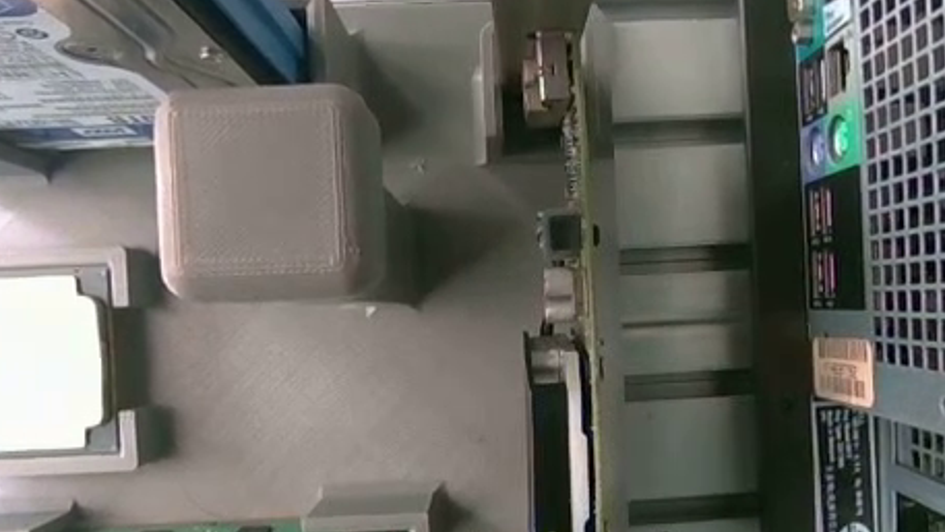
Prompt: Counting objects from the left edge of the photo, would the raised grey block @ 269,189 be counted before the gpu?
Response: yes

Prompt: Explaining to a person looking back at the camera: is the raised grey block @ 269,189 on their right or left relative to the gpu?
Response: right

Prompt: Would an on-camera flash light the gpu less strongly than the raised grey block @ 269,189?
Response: yes

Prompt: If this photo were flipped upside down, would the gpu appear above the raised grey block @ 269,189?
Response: yes

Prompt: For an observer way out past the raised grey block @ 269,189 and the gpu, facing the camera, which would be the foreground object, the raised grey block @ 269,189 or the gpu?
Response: the gpu

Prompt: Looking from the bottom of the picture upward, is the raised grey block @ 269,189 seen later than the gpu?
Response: yes

